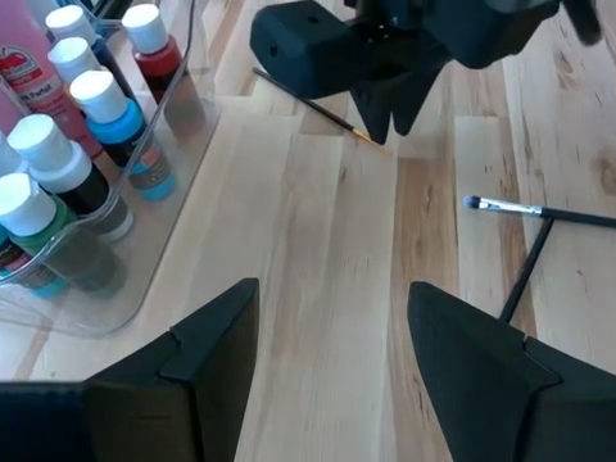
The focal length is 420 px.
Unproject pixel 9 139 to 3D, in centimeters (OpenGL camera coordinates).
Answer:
(-16.7, 5.1, -22.7)

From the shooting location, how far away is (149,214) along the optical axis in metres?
0.319

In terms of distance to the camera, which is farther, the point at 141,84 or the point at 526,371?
the point at 141,84

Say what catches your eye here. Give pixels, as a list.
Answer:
- clear bin (107, 277)

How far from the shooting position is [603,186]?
11.76 inches

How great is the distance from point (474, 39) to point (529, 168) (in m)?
0.142

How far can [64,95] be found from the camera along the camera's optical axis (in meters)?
0.305

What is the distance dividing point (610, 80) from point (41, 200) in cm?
43.5

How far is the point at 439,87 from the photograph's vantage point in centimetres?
36.7

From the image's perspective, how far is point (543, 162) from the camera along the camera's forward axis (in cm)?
31.5

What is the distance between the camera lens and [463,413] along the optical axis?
0.078 metres

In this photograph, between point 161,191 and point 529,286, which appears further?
point 161,191

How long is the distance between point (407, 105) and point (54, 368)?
30.1 cm

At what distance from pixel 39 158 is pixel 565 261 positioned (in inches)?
12.92

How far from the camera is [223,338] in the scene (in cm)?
7.2

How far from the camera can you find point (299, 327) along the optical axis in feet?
0.862

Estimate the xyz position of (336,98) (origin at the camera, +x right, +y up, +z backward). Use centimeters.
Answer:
(2.6, 11.8, -37.2)

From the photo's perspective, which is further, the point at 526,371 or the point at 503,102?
the point at 503,102
